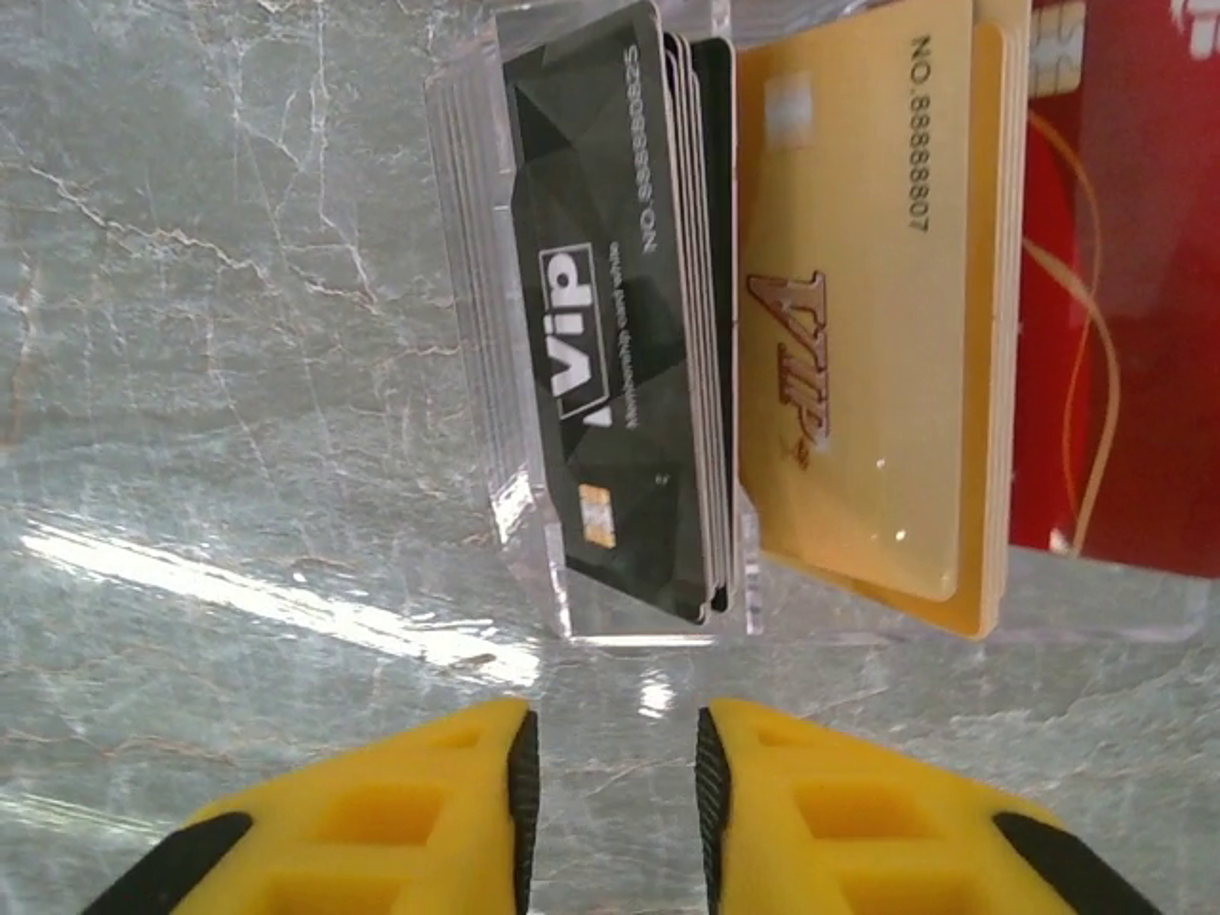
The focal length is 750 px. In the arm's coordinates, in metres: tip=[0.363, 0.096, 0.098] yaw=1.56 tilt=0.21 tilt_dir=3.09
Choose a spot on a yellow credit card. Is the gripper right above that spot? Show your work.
Yellow credit card: pixel (853, 166)
Where the gripper would land: (617, 591)
Gap right in the picture ≈ 0.032 m
Gap up in the picture ≈ 0.070 m
Picture right, in the arm's axes = (cos(yaw), sin(yaw)) = (cos(1.56), sin(1.56)) = (0.011, 1.000)
Picture up, in the arm's axes = (-sin(yaw), cos(yaw)) = (-1.000, 0.011)
Move = gap right × picture right + gap up × picture up = 0.032 × (0.011, 1.000) + 0.070 × (-1.000, 0.011) = (-0.070, 0.033) m
New position = tip + move = (0.363, 0.096) + (-0.070, 0.033) = (0.293, 0.129) m
Length of the move = √((-0.070)² + 0.033²) = 0.077 m
Lined up (within 0.02 m)? 0.077 ≥ 0.02, so no
